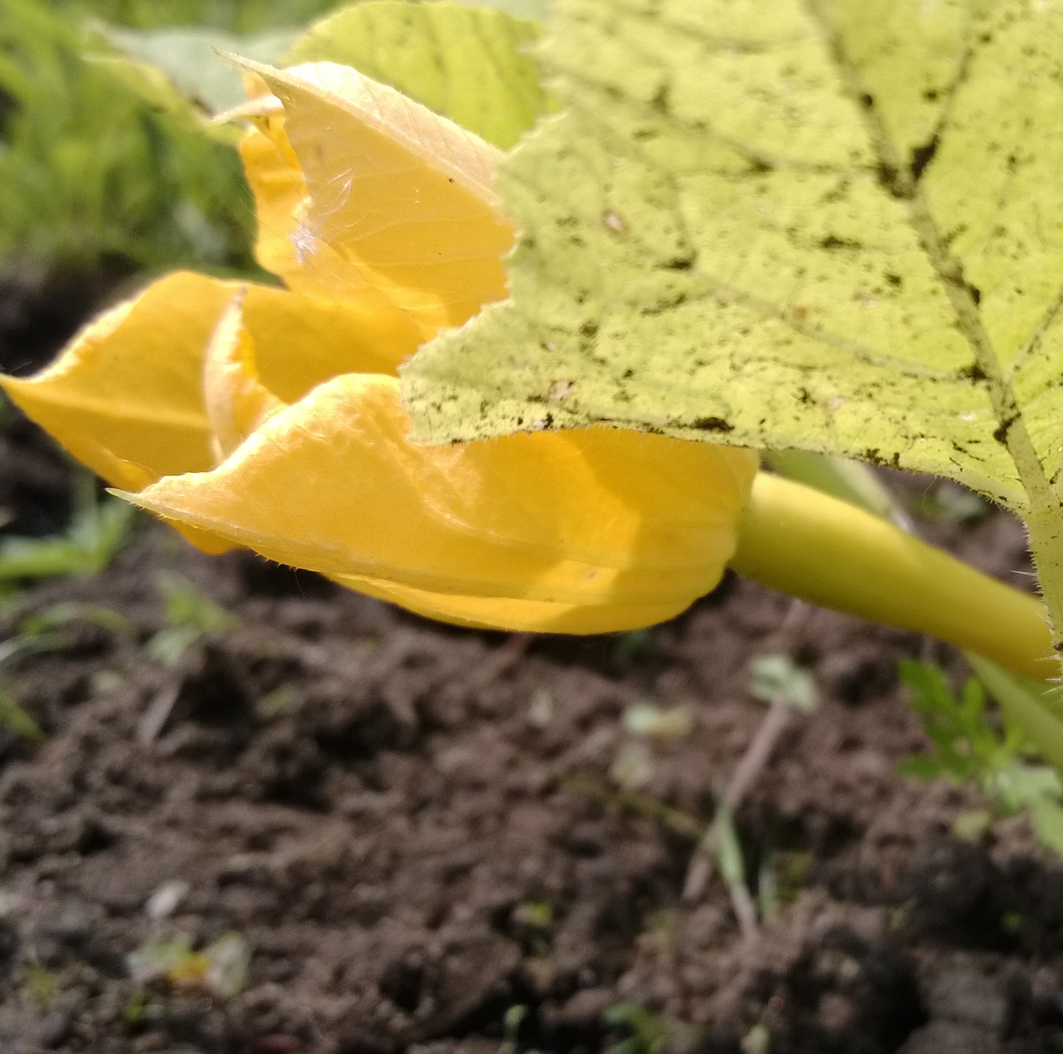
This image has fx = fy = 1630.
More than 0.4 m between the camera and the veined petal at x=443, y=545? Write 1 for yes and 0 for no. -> 0
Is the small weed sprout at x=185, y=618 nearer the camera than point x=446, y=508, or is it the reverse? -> point x=446, y=508
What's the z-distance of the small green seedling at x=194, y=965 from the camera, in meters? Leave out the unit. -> 0.359
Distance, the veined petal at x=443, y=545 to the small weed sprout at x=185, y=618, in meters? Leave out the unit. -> 0.236
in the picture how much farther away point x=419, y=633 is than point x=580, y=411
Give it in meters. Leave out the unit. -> 0.248
